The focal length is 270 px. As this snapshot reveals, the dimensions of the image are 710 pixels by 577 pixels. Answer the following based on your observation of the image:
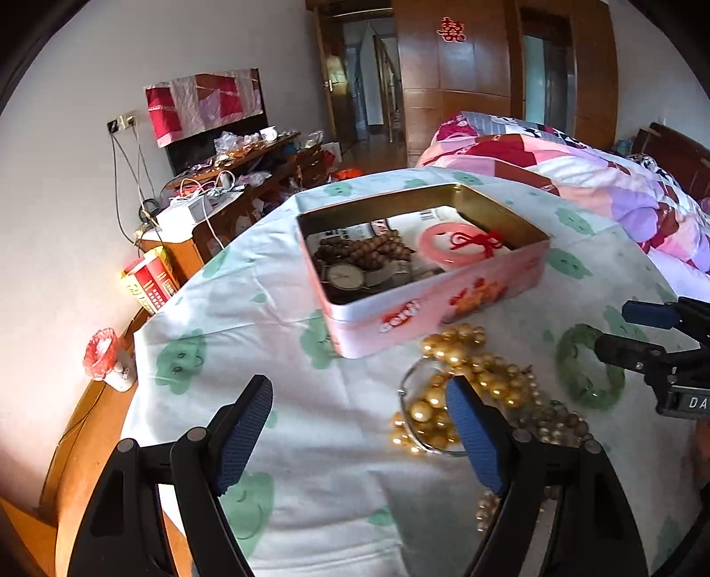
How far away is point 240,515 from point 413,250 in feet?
0.852

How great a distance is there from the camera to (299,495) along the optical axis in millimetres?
110

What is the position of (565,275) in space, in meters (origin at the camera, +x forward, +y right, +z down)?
(0.215, 0.208, -0.030)

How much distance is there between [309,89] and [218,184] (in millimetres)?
1907

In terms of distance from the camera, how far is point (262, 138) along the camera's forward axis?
4.263 ft

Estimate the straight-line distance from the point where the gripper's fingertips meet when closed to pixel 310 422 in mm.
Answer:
45

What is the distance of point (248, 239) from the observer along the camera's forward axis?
306mm

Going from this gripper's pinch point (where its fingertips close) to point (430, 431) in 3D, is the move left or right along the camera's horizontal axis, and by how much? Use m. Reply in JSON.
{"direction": "right", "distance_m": 0.038}

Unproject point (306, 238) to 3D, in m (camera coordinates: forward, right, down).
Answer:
(0.276, -0.054, -0.071)

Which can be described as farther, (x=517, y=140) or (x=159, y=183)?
(x=159, y=183)

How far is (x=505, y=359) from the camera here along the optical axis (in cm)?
16.5

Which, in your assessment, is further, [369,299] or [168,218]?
[168,218]

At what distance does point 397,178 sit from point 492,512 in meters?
0.439

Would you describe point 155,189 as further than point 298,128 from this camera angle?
No

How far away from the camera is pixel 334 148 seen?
8.423ft

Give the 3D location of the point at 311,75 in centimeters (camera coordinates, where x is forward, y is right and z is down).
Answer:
(207.0, -48.4, -240.8)

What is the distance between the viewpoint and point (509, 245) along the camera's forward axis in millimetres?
249

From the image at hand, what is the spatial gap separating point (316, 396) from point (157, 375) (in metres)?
0.119

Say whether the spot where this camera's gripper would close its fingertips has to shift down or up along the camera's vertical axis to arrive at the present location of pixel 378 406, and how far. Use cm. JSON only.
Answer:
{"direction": "down", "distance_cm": 2.5}

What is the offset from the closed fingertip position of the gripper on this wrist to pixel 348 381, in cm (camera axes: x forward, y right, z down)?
(4.0, -0.6, 1.4)

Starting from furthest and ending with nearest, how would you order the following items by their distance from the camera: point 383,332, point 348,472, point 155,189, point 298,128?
point 298,128 → point 155,189 → point 383,332 → point 348,472

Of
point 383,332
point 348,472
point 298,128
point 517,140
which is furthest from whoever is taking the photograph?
point 298,128

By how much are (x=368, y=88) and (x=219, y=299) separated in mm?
5102

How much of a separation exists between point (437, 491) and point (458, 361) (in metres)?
0.076

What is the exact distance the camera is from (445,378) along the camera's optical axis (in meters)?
0.151

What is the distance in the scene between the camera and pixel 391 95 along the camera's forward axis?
11.265ft

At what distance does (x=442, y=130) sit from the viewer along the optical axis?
4.476 ft
